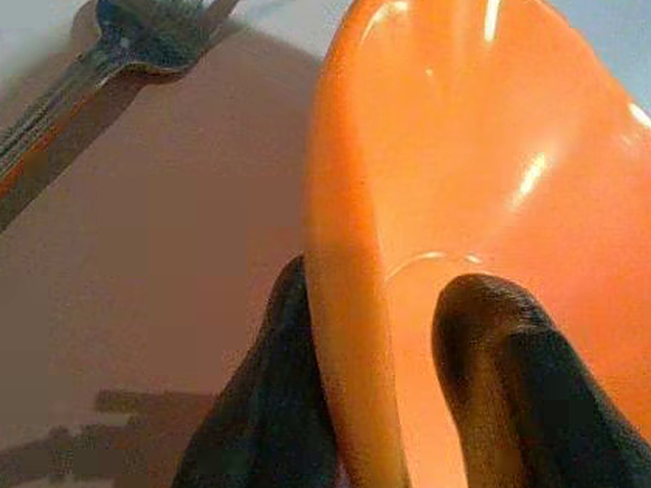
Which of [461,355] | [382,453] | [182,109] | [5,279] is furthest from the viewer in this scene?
[182,109]

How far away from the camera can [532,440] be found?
0.064 m

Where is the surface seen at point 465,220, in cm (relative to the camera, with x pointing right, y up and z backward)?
(4.0, 0.7, -17.8)

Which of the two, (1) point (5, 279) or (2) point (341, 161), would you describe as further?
(1) point (5, 279)

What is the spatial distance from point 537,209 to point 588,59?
44 mm

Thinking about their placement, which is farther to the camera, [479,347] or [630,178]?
[630,178]

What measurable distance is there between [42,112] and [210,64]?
48 millimetres

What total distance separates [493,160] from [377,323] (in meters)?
0.113

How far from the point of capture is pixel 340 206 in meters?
0.079

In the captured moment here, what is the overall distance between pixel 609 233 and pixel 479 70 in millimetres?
70

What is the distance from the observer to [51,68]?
5.12 inches

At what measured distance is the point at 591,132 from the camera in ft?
0.578

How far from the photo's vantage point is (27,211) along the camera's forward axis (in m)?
0.115

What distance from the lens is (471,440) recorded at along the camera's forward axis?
0.081m

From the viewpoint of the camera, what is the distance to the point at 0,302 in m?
0.106

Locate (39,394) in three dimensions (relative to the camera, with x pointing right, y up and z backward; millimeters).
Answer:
(-46, -24, -103)

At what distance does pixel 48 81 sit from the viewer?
128 mm
